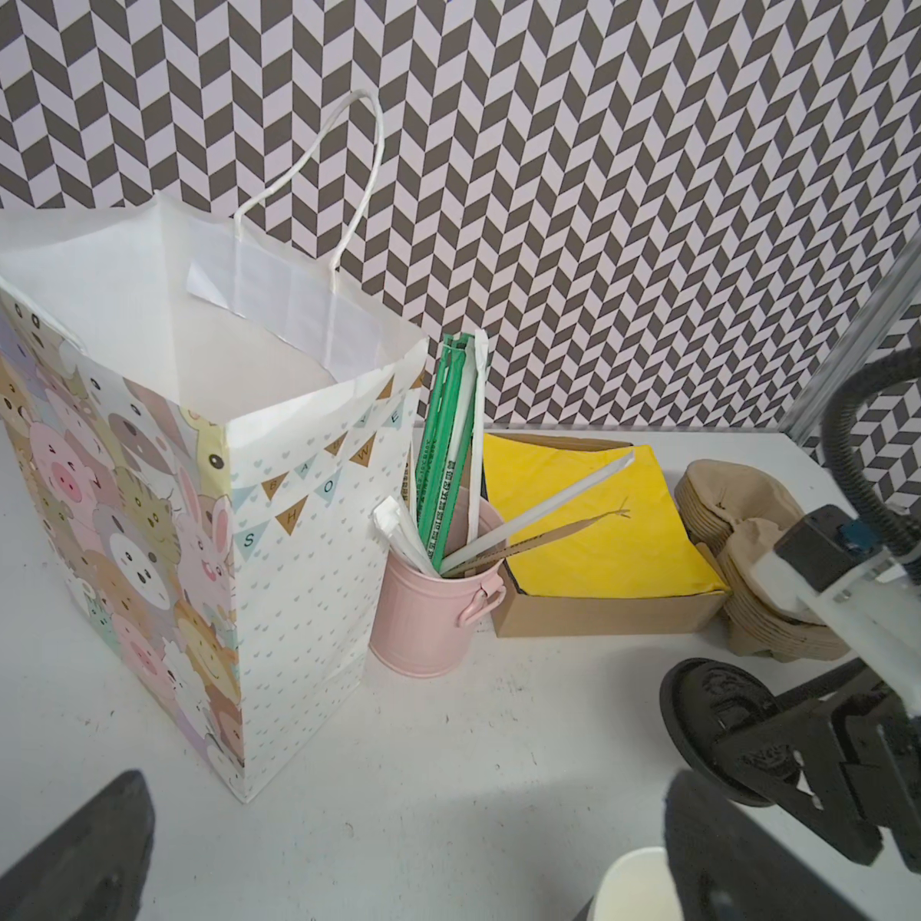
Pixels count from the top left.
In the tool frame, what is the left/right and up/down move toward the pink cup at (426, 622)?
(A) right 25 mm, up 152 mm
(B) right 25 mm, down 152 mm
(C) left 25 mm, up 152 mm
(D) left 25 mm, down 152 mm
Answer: (B) right 25 mm, down 152 mm
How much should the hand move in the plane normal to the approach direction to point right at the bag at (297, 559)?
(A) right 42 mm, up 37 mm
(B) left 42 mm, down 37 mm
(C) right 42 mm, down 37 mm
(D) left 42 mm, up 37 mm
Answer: (B) left 42 mm, down 37 mm
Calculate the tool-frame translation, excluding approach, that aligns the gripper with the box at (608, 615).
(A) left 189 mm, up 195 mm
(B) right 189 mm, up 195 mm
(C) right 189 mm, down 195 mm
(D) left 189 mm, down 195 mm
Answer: (C) right 189 mm, down 195 mm
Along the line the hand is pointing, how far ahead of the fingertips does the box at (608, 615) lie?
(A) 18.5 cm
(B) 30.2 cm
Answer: (B) 30.2 cm
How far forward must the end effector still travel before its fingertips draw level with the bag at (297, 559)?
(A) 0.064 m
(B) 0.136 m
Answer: (B) 0.136 m
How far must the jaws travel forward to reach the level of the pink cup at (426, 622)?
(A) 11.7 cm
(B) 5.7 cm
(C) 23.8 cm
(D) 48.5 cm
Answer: (C) 23.8 cm
